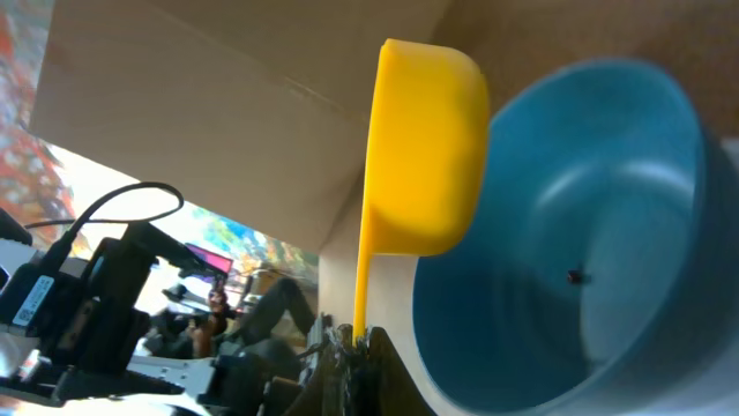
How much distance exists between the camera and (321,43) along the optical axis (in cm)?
86.6

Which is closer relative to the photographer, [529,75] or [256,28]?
[529,75]

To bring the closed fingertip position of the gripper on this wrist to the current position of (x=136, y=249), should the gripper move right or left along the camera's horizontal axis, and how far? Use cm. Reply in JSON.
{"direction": "left", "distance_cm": 19.2}

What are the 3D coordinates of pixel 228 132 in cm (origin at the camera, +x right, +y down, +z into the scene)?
(-34.6, -18.8, 93.7)

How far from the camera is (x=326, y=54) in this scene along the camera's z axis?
876mm

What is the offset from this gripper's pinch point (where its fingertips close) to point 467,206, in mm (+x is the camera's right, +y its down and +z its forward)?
(27, -35, 7)

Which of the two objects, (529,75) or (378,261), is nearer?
(529,75)

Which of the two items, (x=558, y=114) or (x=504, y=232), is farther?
(x=504, y=232)

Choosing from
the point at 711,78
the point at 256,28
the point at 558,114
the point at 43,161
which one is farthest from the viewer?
the point at 43,161

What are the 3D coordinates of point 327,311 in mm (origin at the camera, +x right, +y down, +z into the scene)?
(-79, 210, 758)

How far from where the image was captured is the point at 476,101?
0.328ft

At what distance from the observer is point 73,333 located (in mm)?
284

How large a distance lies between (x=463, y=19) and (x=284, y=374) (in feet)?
2.285

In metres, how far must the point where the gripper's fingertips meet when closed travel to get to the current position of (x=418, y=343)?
0.126

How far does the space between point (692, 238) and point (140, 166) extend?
1.097 m

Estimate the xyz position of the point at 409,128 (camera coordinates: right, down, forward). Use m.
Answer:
(0.011, -0.020, 0.097)

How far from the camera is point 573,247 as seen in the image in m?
0.218

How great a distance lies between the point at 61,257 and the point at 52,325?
6.3cm

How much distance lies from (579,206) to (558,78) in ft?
0.264

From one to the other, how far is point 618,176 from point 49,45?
1.101 m

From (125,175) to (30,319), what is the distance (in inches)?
33.64

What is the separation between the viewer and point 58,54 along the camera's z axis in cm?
83.5

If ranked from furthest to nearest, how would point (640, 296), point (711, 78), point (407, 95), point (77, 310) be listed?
point (77, 310), point (711, 78), point (640, 296), point (407, 95)

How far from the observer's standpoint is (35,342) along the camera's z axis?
0.904 ft

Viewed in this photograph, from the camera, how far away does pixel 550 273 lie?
0.746 feet

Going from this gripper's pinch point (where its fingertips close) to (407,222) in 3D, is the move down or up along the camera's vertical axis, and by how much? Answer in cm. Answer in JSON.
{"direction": "up", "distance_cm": 3.1}

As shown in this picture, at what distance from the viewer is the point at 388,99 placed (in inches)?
3.83
